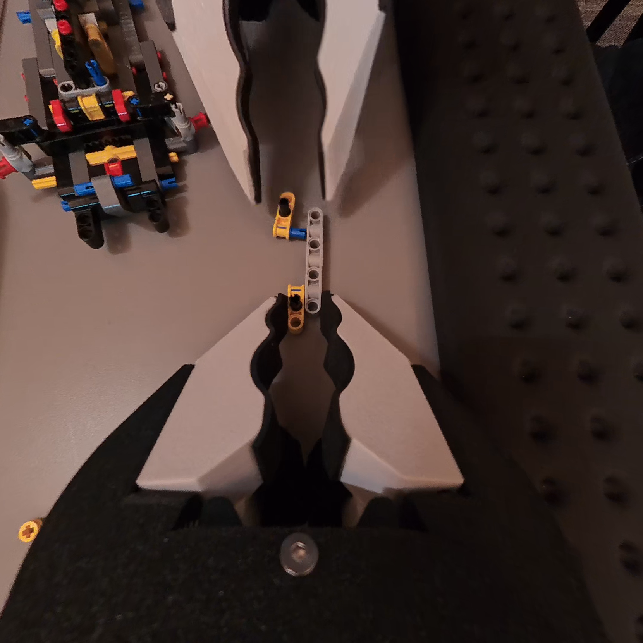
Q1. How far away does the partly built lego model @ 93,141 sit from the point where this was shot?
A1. Approx. 15.6 cm

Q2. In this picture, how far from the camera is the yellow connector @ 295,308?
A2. Approx. 14.5 cm

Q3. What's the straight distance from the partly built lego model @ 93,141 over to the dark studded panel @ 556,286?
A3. Approx. 22.9 cm

